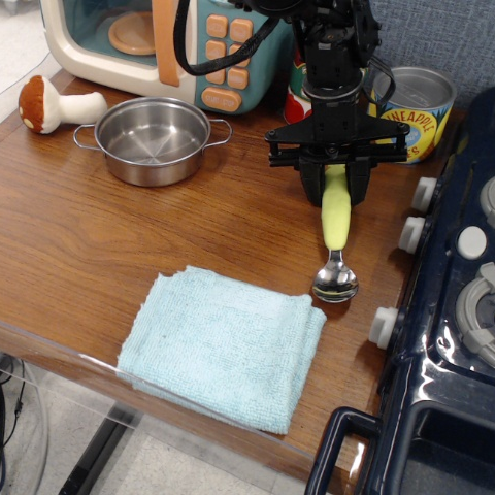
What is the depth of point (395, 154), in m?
0.466
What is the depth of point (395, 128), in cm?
45.4
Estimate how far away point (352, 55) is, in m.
0.411
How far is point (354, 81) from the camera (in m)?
0.427
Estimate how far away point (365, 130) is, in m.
0.460
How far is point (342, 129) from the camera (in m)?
0.450
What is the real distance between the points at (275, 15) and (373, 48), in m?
0.124
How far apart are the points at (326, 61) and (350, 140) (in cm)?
6.9
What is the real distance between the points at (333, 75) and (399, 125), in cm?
7.4
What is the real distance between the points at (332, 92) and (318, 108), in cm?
1.8
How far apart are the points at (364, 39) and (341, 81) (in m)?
0.030
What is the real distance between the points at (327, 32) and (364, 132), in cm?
8.3
